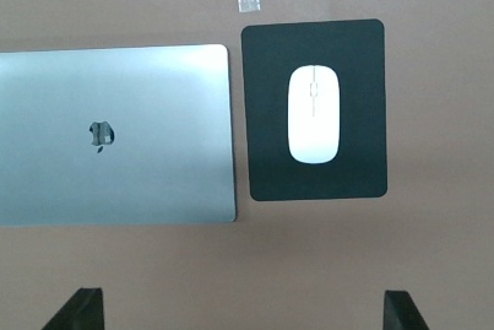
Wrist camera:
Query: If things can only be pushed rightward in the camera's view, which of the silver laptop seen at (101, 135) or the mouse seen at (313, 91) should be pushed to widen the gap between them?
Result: the mouse
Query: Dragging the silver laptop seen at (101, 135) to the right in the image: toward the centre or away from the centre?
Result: toward the centre
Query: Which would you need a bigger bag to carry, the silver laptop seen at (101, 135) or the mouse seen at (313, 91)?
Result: the silver laptop
